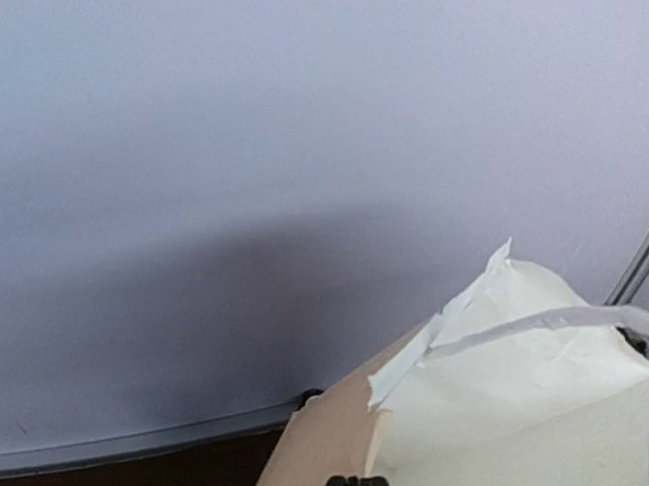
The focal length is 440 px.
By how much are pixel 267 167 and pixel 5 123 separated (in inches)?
6.86

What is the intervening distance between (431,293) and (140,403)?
318 mm

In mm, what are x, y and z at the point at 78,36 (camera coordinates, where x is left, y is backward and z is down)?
(136, -203, -114)

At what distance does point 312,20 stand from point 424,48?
0.083m

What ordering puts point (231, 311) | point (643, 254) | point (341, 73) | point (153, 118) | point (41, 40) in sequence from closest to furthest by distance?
point (41, 40)
point (153, 118)
point (341, 73)
point (231, 311)
point (643, 254)

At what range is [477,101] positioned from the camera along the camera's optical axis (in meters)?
0.320

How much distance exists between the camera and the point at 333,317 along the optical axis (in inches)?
16.48

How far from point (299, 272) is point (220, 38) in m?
0.200

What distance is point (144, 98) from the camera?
0.785ft

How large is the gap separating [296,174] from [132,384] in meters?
0.252

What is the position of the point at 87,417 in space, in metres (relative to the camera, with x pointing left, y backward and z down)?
(0.244, -0.386, 0.173)

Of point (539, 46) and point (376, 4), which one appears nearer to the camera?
point (376, 4)

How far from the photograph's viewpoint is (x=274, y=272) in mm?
359

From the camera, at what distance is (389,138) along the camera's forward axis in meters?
0.316

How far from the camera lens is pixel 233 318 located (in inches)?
14.75

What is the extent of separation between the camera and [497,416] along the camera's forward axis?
20.0 centimetres

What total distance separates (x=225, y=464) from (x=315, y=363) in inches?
5.66

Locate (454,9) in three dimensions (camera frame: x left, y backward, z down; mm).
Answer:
(-86, -267, -160)

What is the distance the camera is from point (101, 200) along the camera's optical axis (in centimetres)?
26.7

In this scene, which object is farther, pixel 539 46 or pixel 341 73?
pixel 539 46

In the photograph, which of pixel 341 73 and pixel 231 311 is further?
pixel 231 311

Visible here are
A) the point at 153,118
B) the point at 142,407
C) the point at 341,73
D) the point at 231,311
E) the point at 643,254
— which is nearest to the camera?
the point at 153,118

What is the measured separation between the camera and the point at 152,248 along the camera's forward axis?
0.304 meters
